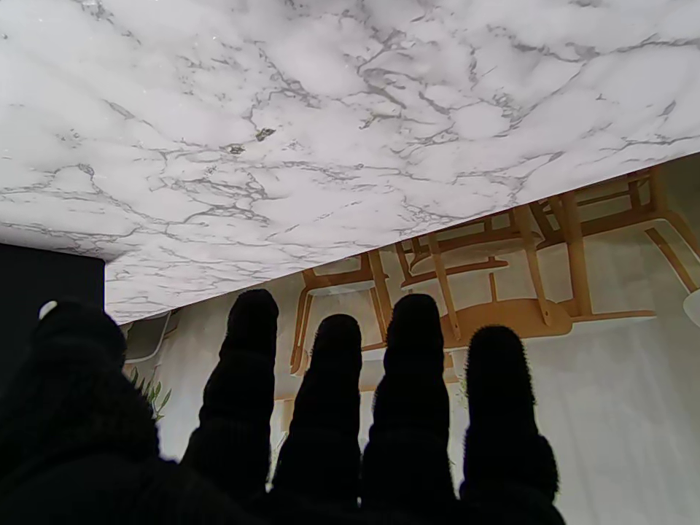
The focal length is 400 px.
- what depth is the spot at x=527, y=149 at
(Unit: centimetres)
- 32.1cm.
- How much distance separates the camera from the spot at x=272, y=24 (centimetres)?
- 17.3cm.
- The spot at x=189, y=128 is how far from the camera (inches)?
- 9.0in.
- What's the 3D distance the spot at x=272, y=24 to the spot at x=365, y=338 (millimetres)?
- 522mm.
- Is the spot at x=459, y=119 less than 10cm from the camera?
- No.
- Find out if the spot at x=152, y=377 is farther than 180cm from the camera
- No.
